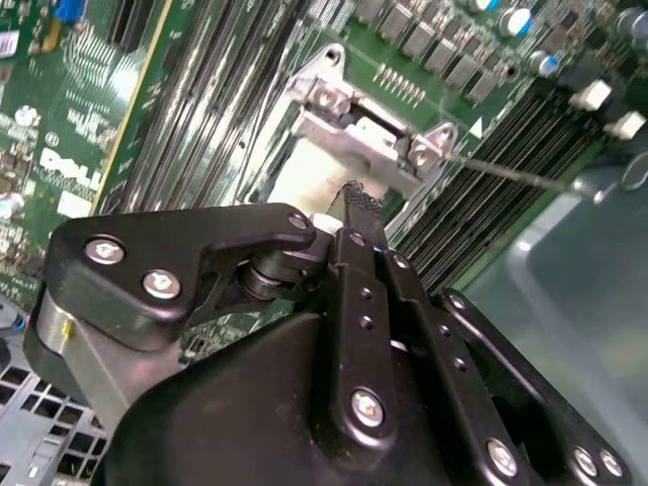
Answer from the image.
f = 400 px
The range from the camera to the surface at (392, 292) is 0.108m.
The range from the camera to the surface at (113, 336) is 0.068m.
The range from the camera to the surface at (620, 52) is 0.150m.
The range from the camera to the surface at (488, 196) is 0.181m.
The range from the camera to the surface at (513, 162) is 0.170m.
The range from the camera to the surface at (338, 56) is 0.150m.
